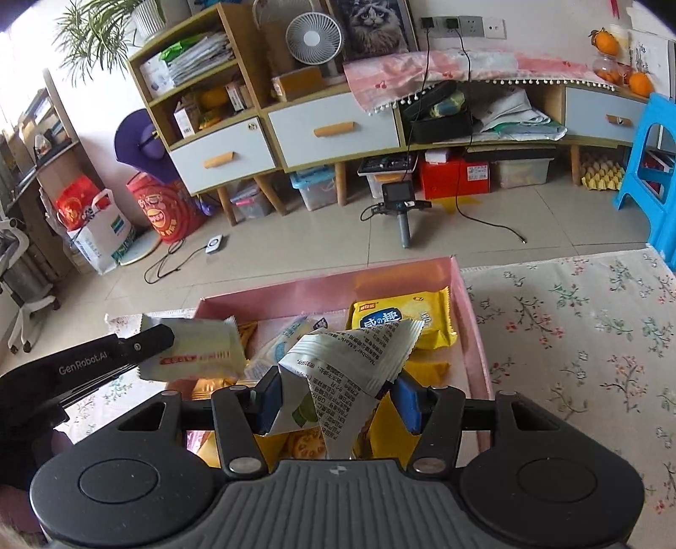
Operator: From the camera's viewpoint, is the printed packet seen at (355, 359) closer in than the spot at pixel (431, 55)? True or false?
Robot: true
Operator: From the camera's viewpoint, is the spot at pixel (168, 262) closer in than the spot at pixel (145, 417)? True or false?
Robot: false
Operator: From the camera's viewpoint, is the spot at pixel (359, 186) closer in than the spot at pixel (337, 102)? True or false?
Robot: false
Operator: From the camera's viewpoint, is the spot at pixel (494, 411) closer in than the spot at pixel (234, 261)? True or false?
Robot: true
